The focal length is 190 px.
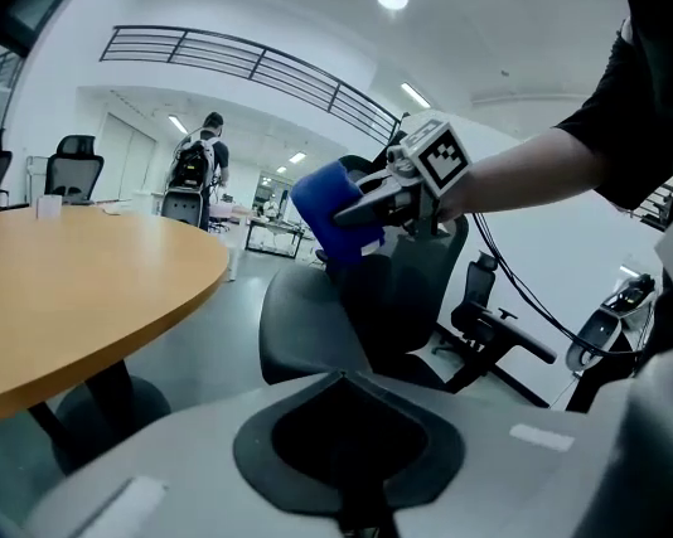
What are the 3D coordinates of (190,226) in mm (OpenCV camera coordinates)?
(-560, -171, 629)

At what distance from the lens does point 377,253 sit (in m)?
0.555

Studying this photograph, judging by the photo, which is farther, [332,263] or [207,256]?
[332,263]

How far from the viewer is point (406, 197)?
22.8 cm

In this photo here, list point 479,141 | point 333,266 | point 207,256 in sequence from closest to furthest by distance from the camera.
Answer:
point 207,256, point 333,266, point 479,141

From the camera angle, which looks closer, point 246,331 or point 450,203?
point 450,203

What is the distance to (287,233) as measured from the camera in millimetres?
3812

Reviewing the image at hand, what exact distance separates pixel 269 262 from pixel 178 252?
8.993 ft

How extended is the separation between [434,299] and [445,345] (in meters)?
1.734

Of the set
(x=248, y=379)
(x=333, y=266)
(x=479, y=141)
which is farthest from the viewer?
(x=479, y=141)

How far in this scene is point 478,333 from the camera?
1.423m

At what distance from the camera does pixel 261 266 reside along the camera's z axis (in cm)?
269.5

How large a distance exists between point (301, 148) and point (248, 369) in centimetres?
439.1

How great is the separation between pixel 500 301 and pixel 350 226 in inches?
87.19

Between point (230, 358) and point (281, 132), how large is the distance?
13.206 feet

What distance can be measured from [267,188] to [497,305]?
5317mm

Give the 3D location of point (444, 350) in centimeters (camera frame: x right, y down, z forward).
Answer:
(118.8, 89.5, 181.4)

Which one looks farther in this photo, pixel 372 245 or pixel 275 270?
pixel 275 270

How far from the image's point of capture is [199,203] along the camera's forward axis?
3.543ft

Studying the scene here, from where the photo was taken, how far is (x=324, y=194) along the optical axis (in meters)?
0.239

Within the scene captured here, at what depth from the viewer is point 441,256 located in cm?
61.4

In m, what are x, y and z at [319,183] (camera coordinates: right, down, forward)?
(-0.022, -0.112, 0.237)

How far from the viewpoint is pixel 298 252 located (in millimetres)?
3855
